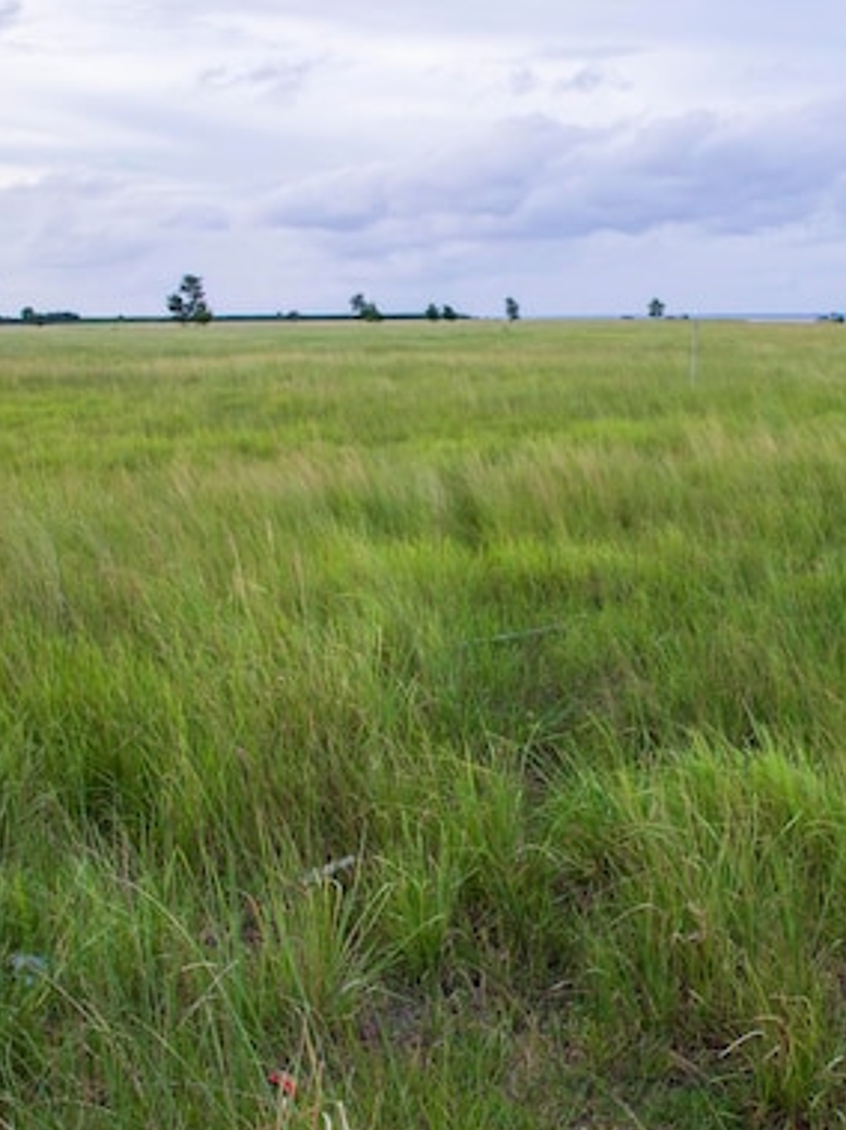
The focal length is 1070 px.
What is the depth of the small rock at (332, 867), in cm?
303.8
